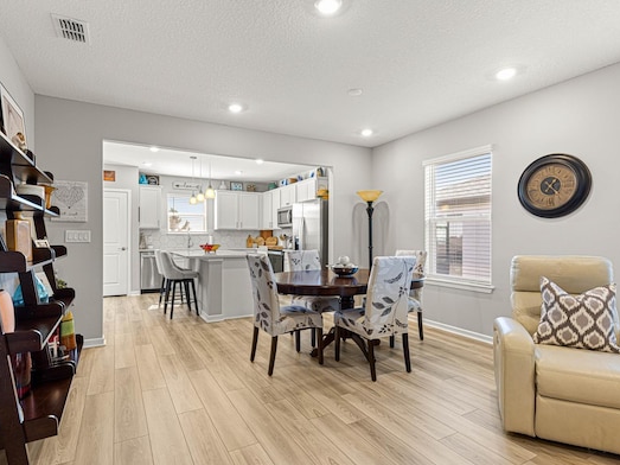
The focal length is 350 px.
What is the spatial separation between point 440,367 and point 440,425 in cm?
99

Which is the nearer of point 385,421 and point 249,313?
point 385,421

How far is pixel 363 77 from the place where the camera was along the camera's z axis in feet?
10.1

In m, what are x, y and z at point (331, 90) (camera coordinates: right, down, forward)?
(0.20, -1.35, 3.35)

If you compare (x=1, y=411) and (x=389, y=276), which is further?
(x=389, y=276)

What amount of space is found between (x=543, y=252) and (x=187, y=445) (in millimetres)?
3361

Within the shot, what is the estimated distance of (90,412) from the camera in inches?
85.9

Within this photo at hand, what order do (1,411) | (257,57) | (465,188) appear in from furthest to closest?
1. (465,188)
2. (257,57)
3. (1,411)

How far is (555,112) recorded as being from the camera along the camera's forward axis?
10.8ft

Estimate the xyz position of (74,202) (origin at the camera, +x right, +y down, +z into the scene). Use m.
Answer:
(-2.38, -0.30, 3.42)

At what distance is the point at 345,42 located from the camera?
2.51 metres

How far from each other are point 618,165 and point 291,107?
9.51ft

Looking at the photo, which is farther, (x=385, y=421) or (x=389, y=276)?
(x=389, y=276)

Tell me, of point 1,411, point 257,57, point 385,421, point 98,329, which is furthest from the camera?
point 98,329

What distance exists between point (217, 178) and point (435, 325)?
562 cm

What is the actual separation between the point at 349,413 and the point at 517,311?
4.70ft

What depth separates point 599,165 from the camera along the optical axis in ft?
9.91

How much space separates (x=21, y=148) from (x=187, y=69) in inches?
53.4

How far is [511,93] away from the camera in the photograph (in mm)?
3478

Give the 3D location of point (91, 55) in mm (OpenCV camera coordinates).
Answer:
(-1671, -1354, 2610)

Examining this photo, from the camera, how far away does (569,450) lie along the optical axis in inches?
75.5

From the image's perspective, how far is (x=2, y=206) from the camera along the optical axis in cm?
193

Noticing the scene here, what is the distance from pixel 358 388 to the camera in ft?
8.54
